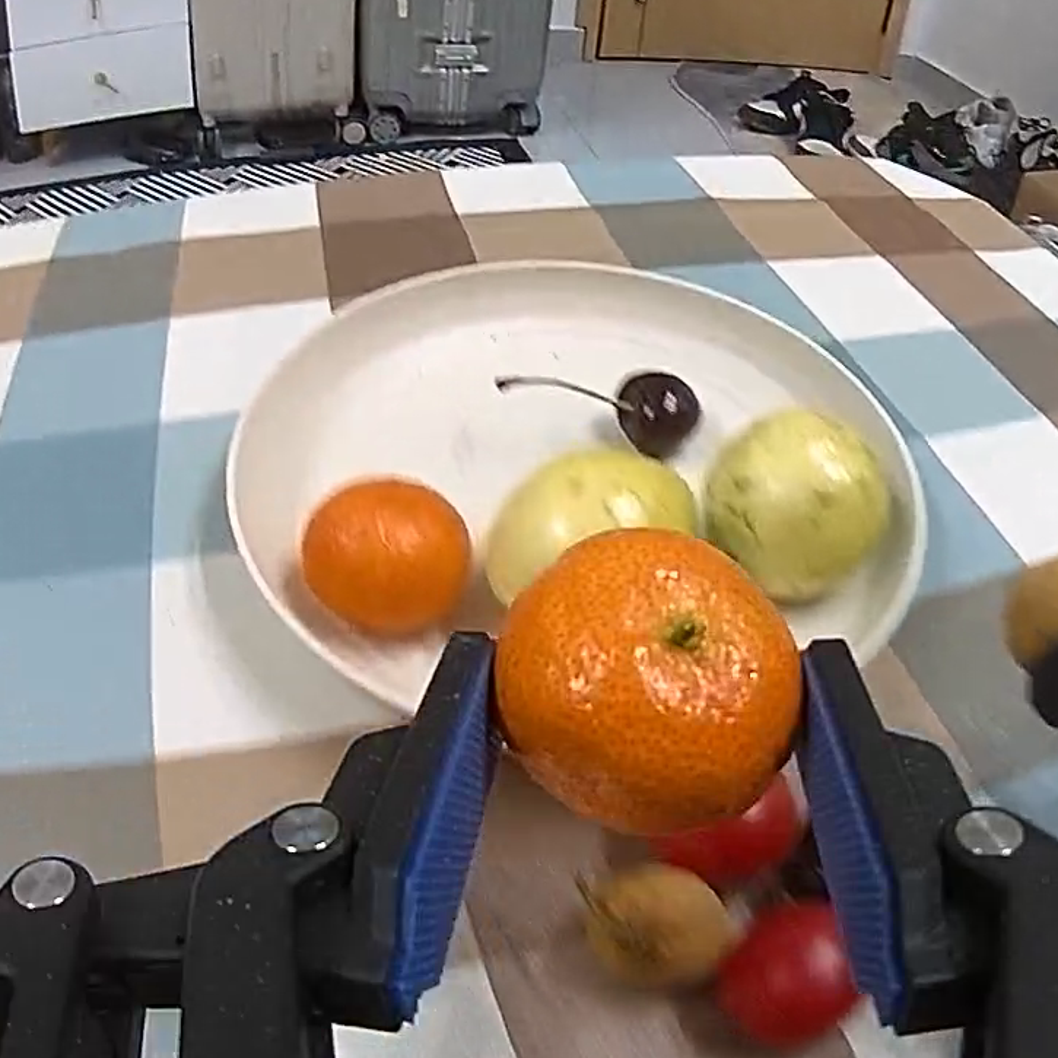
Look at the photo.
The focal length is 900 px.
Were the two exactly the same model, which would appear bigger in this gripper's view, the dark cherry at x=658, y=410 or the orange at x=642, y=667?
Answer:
the orange
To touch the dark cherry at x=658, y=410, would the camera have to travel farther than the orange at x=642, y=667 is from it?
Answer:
yes
